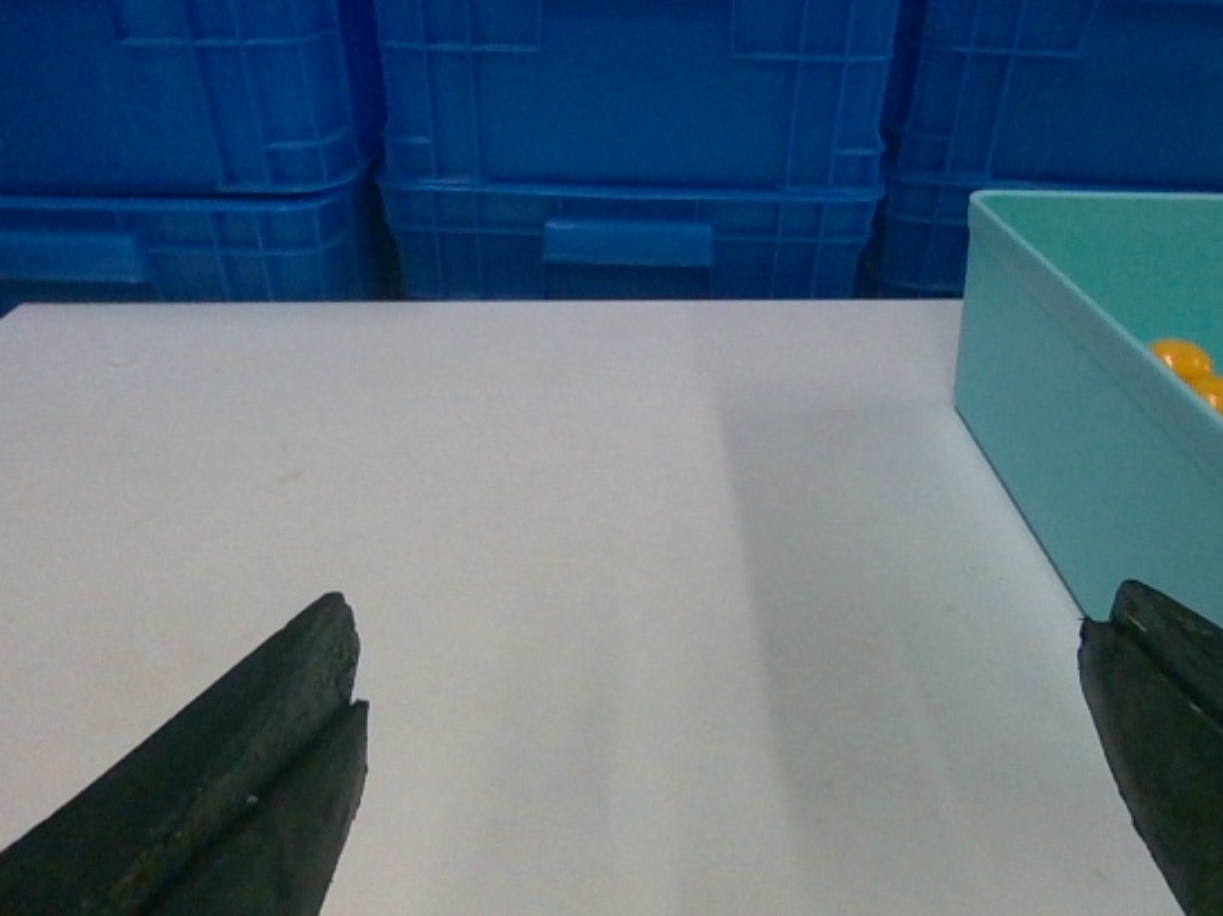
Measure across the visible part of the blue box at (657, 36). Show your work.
Actual span ≈ 28.3 cm
Opposite edges: (379, 31), (891, 41)
Span in pixels = sqrt((891 - 379)^2 + (41 - 31)^2) = 512 px
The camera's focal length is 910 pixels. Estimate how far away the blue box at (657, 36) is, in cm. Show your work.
Distance from the camera = focal length * actual span / span in pixels = 910 * 28.3 / 512 = 50.3 cm
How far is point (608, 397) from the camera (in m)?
0.434
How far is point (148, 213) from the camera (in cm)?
49.6
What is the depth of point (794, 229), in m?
0.556
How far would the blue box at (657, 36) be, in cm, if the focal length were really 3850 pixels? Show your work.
Distance from the camera = focal length * actual span / span in pixels = 3850 * 28.3 / 512 = 212.8 cm
